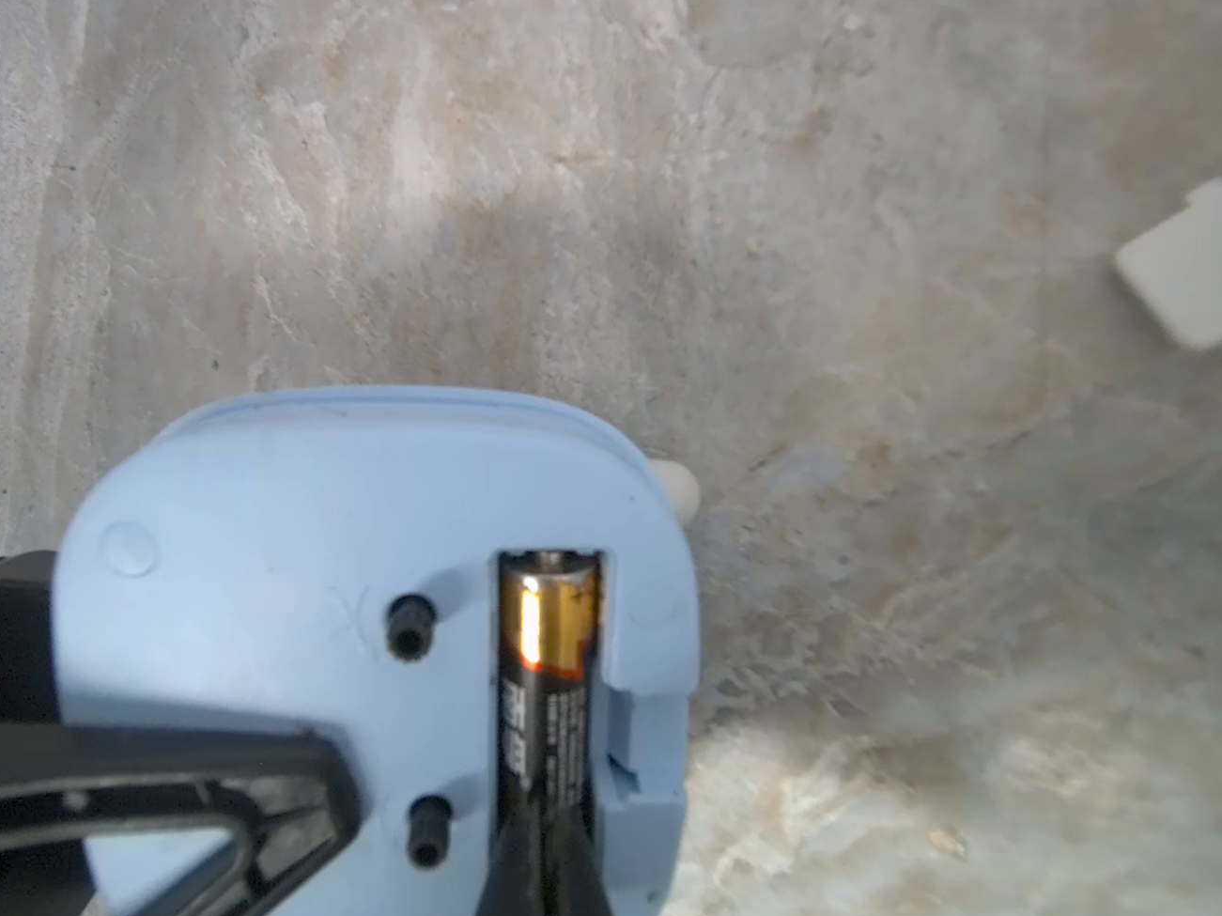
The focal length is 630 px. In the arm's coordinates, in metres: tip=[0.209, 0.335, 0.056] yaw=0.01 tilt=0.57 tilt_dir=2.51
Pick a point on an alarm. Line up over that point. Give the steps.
Alarm: pixel (299, 662)
Going straight down, the gripper lands at: (651, 718)
Offset right in the picture ≈ -0.028 m
Offset up in the picture ≈ 0.029 m
Picture right, in the arm's axes = (cos(yaw), sin(yaw)) = (cos(0.01), sin(0.01)) = (1.000, 0.010)
Picture up, in the arm's axes = (-sin(yaw), cos(yaw)) = (-0.010, 1.000)
Move = offset right × picture right + offset up × picture up = -0.028 × (1.000, 0.010) + 0.029 × (-0.010, 1.000) = (-0.028, 0.029) m
Target = tip + move = (0.209, 0.335) + (-0.028, 0.029) = (0.181, 0.364) m
Distance to move = √((-0.028)² + 0.029²) = 0.040 m
Lined up already (within 0.02 m)? 0.040 ≥ 0.02, so no
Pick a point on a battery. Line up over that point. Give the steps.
Battery: pixel (545, 691)
Going straight down, the gripper lands at: (651, 718)
Offset right in the picture ≈ 0.000 m
Offset up in the picture ≈ 0.024 m
Picture right, in the arm's axes = (cos(yaw), sin(yaw)) = (cos(0.01), sin(0.01)) = (1.000, 0.010)
Picture up, in the arm's axes = (-sin(yaw), cos(yaw)) = (-0.010, 1.000)
Move = offset right × picture right + offset up × picture up = 0.000 × (1.000, 0.010) + 0.024 × (-0.010, 1.000) = (0.000, 0.024) m
Target = tip + move = (0.209, 0.335) + (0.000, 0.024) = (0.209, 0.359) m
Distance to move = √(0.000² + 0.024²) = 0.024 m
Lined up already (within 0.02 m)? 0.024 ≥ 0.02, so no
